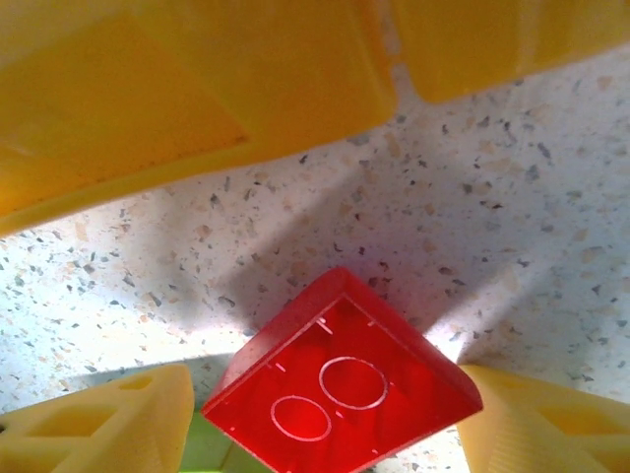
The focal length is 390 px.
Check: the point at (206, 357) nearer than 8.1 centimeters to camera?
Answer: nope
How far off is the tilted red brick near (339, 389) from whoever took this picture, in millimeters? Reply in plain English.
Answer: The tilted red brick near (339, 389) is at a depth of 73 millimeters.
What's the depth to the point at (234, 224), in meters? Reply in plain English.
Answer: Looking through the camera, the point at (234, 224) is about 0.088 meters away.
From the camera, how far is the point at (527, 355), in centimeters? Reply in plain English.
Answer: In this image, the depth of the point at (527, 355) is roughly 8.4 centimeters.
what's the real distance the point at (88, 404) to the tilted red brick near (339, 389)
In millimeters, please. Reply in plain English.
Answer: A straight line from the point at (88, 404) to the tilted red brick near (339, 389) would be 47 millimeters long.
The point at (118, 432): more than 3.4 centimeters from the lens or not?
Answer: yep
